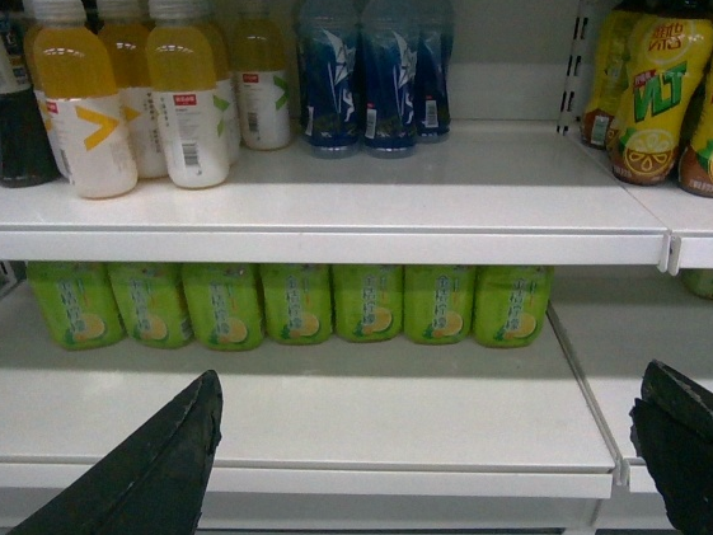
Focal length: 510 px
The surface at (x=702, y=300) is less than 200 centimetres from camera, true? Yes.
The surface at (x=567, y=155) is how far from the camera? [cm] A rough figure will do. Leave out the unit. 66
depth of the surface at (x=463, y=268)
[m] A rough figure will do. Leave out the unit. 0.67
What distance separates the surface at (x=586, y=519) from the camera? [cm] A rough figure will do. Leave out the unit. 63
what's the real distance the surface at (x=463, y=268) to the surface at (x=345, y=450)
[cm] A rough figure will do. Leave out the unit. 27
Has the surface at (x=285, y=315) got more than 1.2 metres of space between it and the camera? No.
